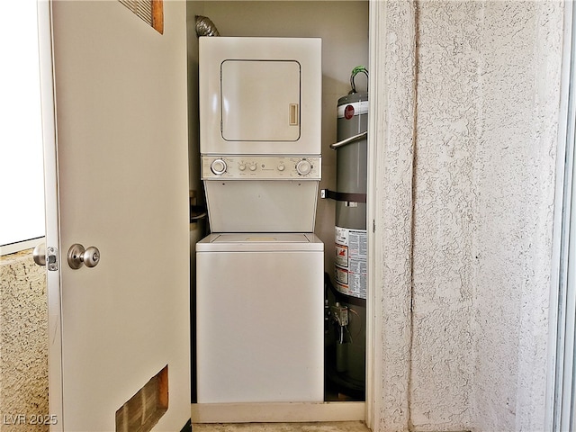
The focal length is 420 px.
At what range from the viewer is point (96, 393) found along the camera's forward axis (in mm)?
1115

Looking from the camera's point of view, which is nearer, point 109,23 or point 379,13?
point 109,23

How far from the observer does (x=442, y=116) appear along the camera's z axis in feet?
5.91

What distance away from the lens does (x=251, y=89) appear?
215cm

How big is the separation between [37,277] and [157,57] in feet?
2.73

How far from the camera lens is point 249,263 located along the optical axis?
1.93 m

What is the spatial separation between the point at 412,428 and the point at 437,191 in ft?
3.50

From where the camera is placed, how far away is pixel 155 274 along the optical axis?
1471 millimetres

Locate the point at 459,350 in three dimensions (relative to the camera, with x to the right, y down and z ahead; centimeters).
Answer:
(76, 59, 185)

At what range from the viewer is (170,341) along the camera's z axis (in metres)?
1.62

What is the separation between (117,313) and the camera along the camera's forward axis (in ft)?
3.98

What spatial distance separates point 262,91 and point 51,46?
130 centimetres

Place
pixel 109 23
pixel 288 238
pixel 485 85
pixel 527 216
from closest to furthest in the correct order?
pixel 109 23
pixel 527 216
pixel 485 85
pixel 288 238

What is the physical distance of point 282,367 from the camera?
1.95 metres

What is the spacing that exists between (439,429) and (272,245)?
1.11 meters

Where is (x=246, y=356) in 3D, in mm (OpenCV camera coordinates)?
(-194, 652, 1938)

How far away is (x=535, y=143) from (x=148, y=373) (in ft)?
5.05

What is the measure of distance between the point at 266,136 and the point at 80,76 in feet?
3.95

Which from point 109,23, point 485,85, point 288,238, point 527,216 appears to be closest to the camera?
point 109,23

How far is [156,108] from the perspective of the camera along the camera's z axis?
4.85 ft

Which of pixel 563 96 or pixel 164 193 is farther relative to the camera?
pixel 164 193

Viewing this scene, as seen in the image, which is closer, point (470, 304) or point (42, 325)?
point (42, 325)

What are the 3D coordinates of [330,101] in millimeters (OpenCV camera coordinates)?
(264, -708, 2582)
